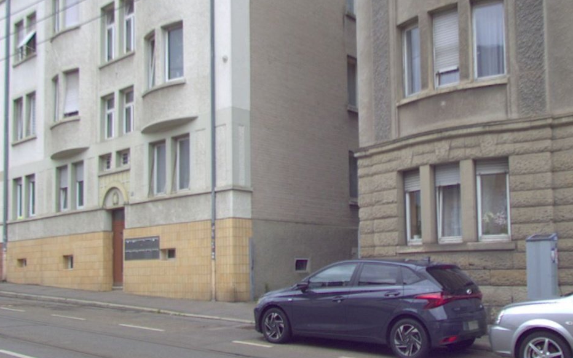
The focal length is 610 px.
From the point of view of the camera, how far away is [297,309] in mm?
9888

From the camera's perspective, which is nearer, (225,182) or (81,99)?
(225,182)

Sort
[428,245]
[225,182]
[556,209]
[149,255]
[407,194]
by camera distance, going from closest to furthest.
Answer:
[556,209] < [428,245] < [407,194] < [225,182] < [149,255]

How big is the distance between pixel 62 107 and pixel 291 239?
34.2 ft

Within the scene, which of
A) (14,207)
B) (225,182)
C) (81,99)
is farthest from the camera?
(14,207)

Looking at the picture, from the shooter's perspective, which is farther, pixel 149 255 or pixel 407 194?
pixel 149 255

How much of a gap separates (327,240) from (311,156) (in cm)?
270

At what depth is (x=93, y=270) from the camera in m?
21.2

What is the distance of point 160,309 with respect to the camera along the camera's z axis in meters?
15.2

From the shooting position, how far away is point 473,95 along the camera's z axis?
12.4 meters

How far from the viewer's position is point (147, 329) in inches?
439

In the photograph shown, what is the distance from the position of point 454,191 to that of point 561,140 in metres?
2.41

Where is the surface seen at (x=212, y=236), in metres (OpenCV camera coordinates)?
(-2.08, 1.59, 17.26)

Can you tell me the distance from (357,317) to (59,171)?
17.7m

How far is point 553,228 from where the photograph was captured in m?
9.79

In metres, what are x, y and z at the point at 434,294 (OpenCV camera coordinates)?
(2.06, 1.56, 8.39)

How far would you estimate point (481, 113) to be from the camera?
12.3m

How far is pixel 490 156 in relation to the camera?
1225 cm

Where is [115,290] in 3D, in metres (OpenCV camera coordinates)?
(-5.50, 3.48, 19.61)

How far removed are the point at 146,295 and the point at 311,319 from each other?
9261mm

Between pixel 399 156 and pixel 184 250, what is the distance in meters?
7.52

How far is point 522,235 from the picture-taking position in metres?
11.6

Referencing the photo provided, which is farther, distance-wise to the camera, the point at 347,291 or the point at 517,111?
the point at 517,111
